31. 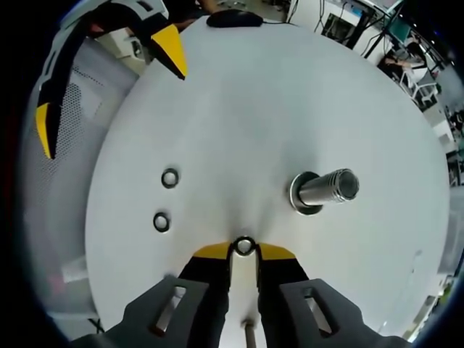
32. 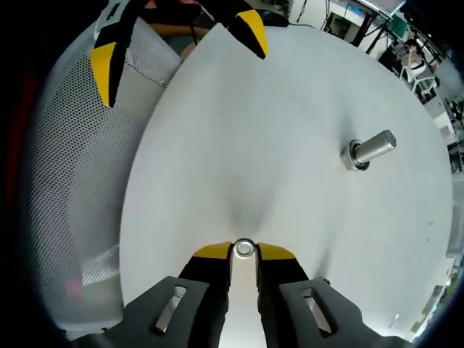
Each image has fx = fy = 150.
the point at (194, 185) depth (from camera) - 14.2cm
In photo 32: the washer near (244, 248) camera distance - 11.8cm
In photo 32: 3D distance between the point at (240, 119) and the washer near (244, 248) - 12.5cm
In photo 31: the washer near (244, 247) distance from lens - 12.0cm
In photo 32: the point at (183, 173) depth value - 14.4cm
